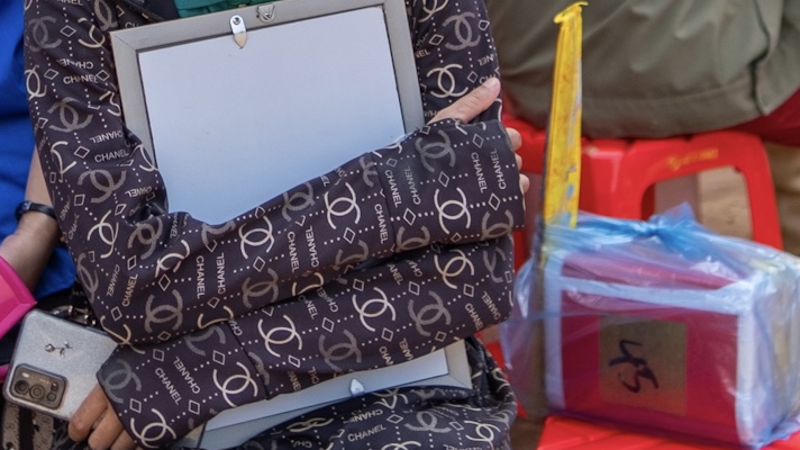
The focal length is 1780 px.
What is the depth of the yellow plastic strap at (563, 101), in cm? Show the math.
Endpoints: (568, 5), (561, 226)
Physical size ≈ 30.6 cm
Size in pixels = sqrt((568 - 561)^2 + (226 - 5)^2) = 221 px
Depth = focal length * physical size / size in pixels = 1780 * 30.6 / 221 = 246.5 cm
